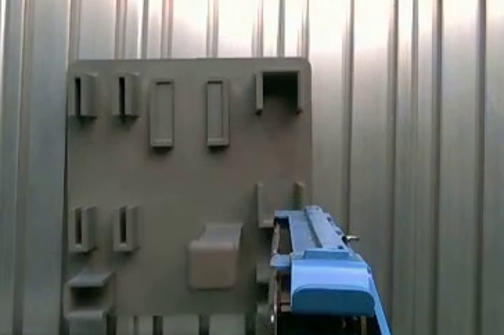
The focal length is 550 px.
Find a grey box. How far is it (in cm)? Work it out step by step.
Pixel: (191, 148)
Edges: (188, 60), (188, 317)
Size in pixels = 317 − 60 = 257 px
True size ≈ 21.8 cm
Depth = focal length × true size ÷ size in pixels = 550 × 21.8 ÷ 257 = 46.7 cm
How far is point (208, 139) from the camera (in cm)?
45.7
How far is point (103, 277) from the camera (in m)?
0.439
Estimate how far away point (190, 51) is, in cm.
47.4
